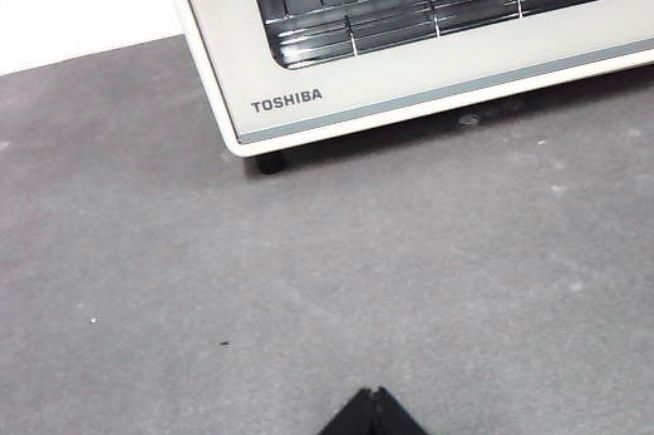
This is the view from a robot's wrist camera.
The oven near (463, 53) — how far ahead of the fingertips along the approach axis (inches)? 10.6
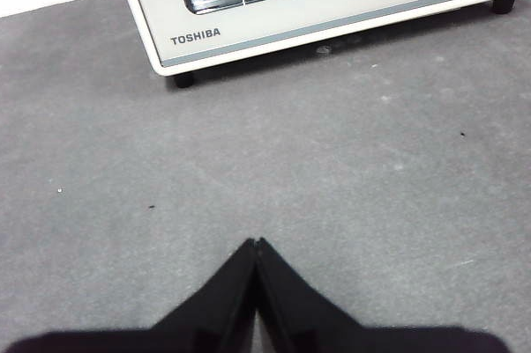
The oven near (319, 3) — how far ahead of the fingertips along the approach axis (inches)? 10.6
